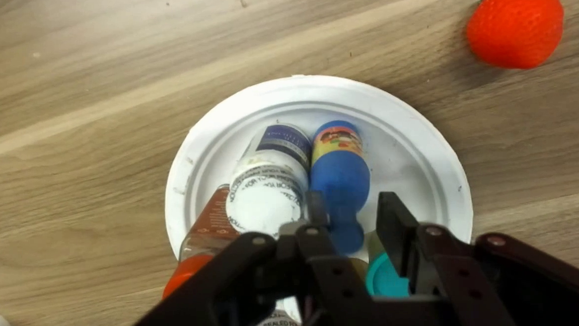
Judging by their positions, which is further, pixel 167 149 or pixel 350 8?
pixel 167 149

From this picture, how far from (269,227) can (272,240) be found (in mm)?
68

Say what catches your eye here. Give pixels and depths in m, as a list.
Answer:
- white plate (445, 159): 0.231 m
- orange toy (517, 27): 0.183 m
- white bottle (264, 199): 0.182 m
- blue bottle (341, 176): 0.185 m

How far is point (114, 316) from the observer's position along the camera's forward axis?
341 millimetres

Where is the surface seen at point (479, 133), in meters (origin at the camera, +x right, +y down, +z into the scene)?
(0.127, -0.019, 0.246)

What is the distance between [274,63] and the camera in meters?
0.242

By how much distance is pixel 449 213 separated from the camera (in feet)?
0.806

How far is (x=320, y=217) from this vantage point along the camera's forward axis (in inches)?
5.50

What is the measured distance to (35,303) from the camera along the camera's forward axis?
344mm

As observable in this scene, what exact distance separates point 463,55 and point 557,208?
0.132 meters

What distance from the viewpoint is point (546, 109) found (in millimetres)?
236

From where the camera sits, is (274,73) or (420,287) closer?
(420,287)

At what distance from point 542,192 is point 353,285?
0.230 m

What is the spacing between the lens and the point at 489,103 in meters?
0.238

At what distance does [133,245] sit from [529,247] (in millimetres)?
286

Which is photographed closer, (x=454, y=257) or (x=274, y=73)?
(x=454, y=257)

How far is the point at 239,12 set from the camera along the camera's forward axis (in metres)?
0.233

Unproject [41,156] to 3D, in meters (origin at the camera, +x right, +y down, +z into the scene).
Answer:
(-0.195, -0.005, 0.285)
